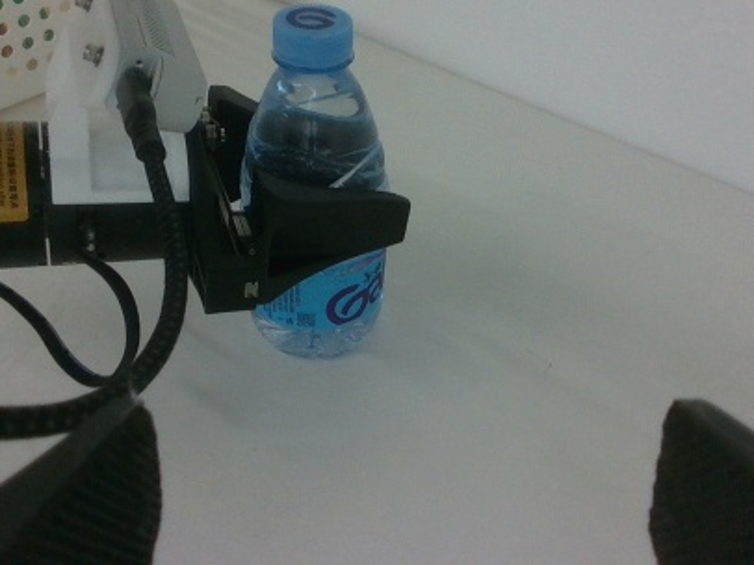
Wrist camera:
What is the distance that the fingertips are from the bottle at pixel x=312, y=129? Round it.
0.22 m
